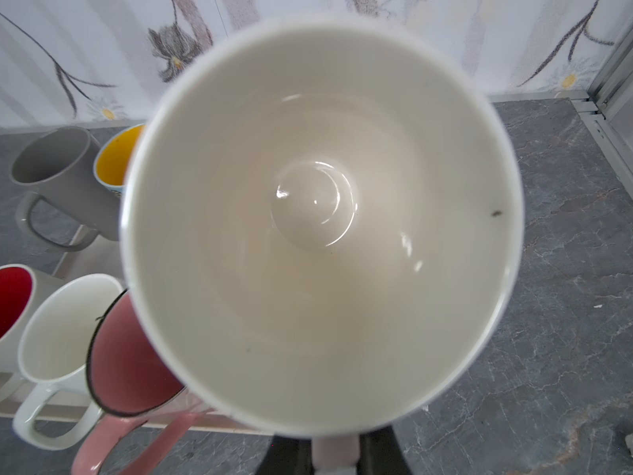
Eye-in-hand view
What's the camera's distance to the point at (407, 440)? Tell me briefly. Depth: 233 millimeters.
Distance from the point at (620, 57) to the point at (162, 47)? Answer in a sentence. They're about 703 millimeters apart.
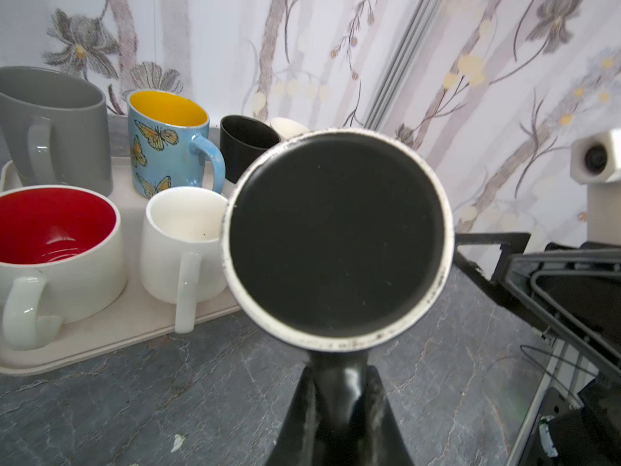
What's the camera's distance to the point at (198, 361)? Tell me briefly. Depth: 268 millimeters.
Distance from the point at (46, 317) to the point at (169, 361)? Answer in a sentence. They're about 95 millimeters apart.
